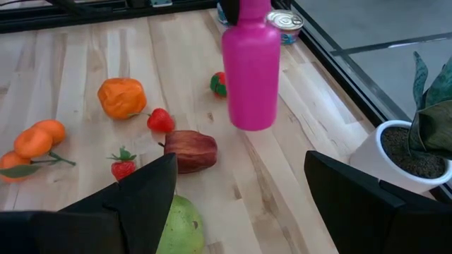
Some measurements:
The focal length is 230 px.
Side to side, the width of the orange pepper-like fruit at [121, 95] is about 6.7 cm.
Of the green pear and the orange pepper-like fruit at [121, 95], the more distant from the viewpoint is the orange pepper-like fruit.
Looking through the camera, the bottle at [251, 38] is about 25.1 cm away.
